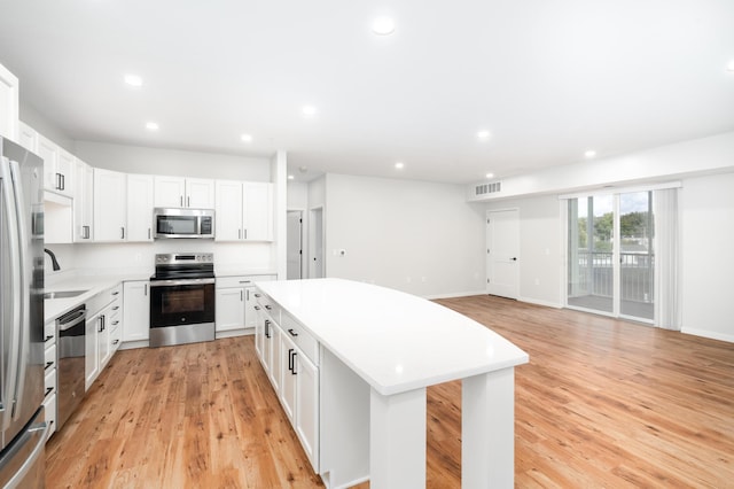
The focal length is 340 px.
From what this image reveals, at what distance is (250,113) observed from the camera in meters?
3.49

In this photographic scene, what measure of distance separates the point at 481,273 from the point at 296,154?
17.5ft

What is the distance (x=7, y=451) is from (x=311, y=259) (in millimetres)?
6300

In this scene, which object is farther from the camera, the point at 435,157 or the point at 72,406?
the point at 435,157

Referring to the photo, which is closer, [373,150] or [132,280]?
[132,280]

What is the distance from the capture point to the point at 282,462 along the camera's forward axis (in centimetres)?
207

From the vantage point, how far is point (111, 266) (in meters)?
4.55

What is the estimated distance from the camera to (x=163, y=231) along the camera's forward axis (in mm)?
4473

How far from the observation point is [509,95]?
309 centimetres

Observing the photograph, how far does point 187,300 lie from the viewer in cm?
433

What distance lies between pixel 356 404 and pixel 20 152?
189 cm

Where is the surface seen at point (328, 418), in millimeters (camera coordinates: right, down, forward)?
(-197, 890, 1758)

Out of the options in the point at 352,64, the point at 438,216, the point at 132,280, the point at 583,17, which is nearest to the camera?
the point at 583,17

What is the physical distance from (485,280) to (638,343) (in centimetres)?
398

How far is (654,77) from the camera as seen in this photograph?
8.93ft

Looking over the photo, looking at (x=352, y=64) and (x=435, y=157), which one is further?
(x=435, y=157)

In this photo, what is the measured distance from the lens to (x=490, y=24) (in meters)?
2.06

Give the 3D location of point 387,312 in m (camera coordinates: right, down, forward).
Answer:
(0.13, 0.44, 2.19)

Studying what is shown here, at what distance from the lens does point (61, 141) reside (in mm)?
4031

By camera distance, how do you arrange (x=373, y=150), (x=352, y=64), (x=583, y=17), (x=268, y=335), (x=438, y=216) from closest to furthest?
(x=583, y=17), (x=352, y=64), (x=268, y=335), (x=373, y=150), (x=438, y=216)

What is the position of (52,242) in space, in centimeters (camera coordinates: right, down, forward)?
(-315, -2, 343)

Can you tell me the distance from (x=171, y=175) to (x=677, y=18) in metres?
5.44

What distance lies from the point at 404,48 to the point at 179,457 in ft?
9.82
